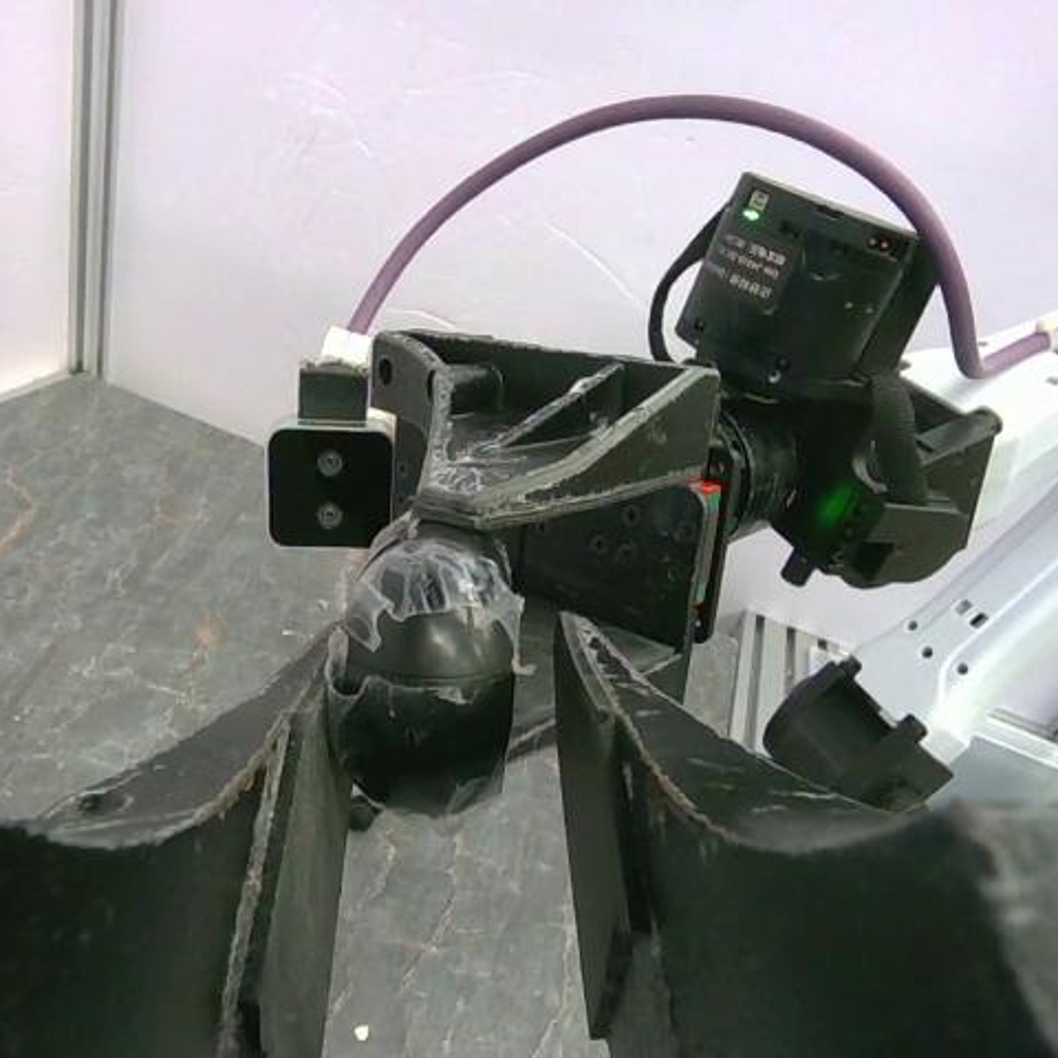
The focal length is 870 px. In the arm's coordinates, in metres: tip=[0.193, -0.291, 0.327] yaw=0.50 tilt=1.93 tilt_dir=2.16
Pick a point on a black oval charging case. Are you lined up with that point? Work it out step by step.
Black oval charging case: pixel (419, 662)
Spot straight below the gripper: (459, 639)
Offset right in the image: about -0.009 m
Offset up in the image: about -0.031 m
Image right, in the arm's axes = (cos(yaw), sin(yaw)) = (cos(0.50), sin(0.50)) = (0.878, 0.479)
Image up, in the arm's axes = (-sin(yaw), cos(yaw)) = (-0.479, 0.878)
Move = offset right * image right + offset up * image up = -0.009 * (0.878, 0.479) + (-0.031) * (-0.479, 0.878) = (0.007, -0.032) m
New position = tip + move = (0.193, -0.291) + (0.007, -0.032) = (0.200, -0.323) m
Length of the move = sqrt(0.007^2 + (-0.032)^2) = 0.033 m
Lined up (within 0.02 m)? 0.033 >= 0.02, so no
